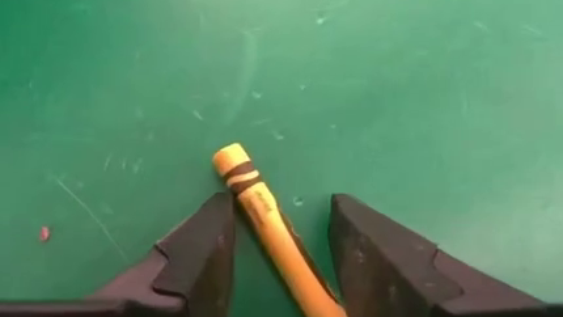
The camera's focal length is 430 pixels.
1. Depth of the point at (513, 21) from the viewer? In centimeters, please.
11.8 centimeters
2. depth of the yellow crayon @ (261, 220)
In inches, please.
3.9 inches
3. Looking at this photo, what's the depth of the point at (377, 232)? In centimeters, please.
8.5 centimeters
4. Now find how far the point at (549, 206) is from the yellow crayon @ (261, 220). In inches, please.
2.7 inches
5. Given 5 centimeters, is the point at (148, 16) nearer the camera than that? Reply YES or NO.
NO
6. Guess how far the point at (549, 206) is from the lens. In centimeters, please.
10.7 centimeters
